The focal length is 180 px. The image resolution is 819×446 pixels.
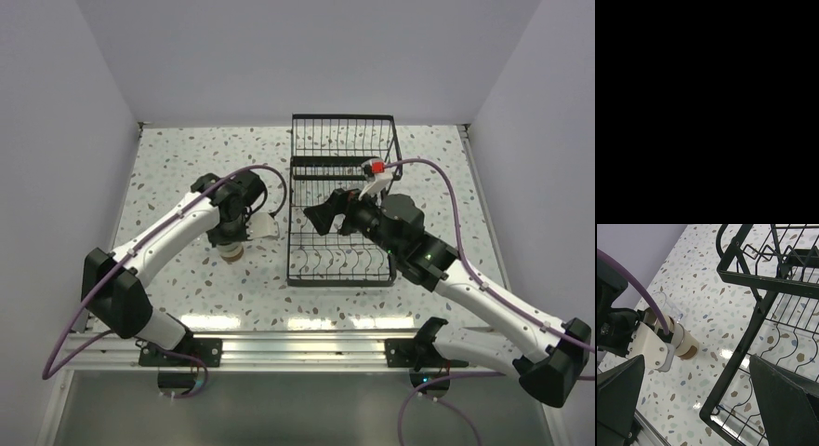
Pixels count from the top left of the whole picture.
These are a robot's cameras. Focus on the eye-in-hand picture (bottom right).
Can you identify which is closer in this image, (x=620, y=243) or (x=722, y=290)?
(x=722, y=290)

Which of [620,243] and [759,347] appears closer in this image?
[759,347]

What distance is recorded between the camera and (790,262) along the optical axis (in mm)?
408

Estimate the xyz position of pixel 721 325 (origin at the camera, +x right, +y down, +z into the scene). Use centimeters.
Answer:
(3.5, -2.5, 49.1)

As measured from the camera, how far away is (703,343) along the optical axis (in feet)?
1.620

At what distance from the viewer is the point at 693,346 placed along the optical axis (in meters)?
0.469

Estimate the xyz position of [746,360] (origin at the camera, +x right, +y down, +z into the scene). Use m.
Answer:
(0.086, 0.059, 0.420)

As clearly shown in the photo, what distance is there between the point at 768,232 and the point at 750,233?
0.196ft

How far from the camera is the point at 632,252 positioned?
0.677 m

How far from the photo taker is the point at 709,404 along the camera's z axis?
1.165 ft

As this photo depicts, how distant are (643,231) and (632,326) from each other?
1.893 ft

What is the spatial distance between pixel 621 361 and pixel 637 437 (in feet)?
0.870

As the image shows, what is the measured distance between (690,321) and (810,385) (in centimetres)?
47.6

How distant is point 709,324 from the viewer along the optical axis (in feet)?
1.674

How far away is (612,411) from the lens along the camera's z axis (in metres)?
0.091

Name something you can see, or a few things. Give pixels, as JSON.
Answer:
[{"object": "clear cup", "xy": [667, 304]}]

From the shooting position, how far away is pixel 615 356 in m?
0.644

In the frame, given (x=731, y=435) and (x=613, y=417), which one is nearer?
(x=613, y=417)
